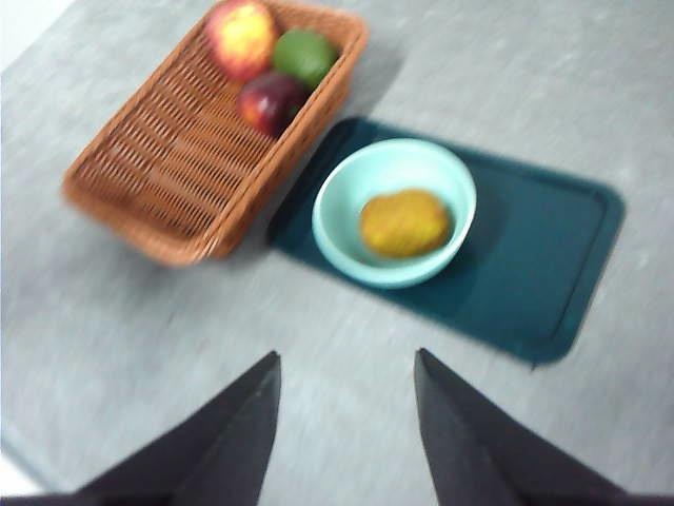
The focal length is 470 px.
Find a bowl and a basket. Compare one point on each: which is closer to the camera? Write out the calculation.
Bowl: at (392, 166), depth: about 39.5 cm
Basket: at (176, 174), depth: about 49.0 cm
Compare the depths: 39.5 < 49.0
Answer: bowl
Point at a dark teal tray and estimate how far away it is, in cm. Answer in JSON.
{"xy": [516, 289], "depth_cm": 36.2}
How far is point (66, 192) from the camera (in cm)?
44.1
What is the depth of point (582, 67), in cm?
44.4
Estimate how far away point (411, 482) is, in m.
0.32
